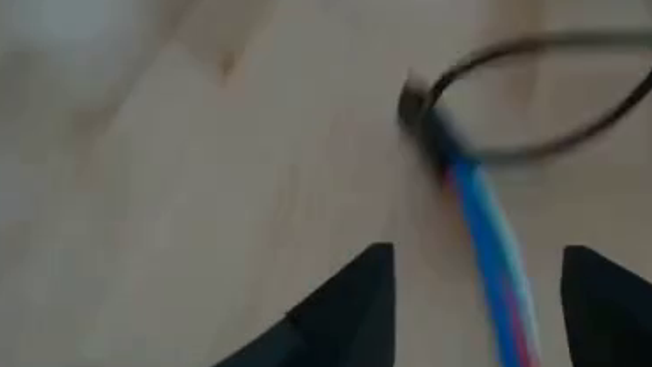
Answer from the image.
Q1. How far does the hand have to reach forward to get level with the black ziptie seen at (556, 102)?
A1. roughly 128 mm

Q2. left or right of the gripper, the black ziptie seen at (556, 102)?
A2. right

